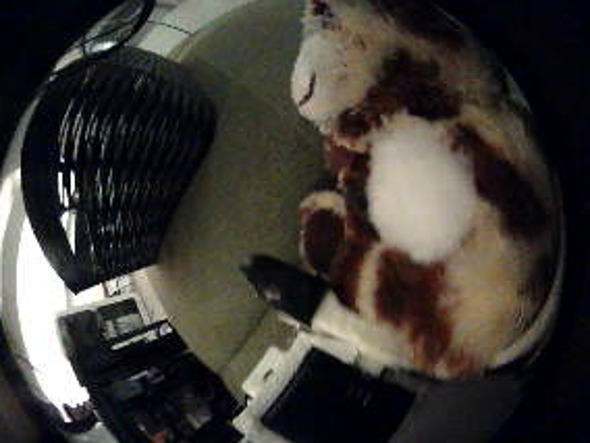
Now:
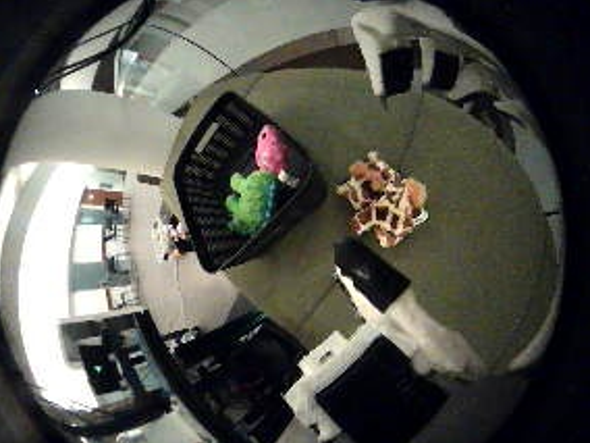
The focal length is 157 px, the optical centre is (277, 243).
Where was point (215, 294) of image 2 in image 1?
hidden
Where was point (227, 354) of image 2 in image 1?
[177, 364]
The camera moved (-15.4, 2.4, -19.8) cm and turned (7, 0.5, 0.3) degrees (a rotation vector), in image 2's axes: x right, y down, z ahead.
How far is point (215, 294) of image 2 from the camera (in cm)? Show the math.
Same point in image 1: hidden, so can't triangulate
Estimated depth ~ 130.9 cm
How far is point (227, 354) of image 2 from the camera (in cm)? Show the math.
Same point in image 1: (177, 364)
Lens distortion: too large to triangulate
Estimated depth ~ 54.9 cm
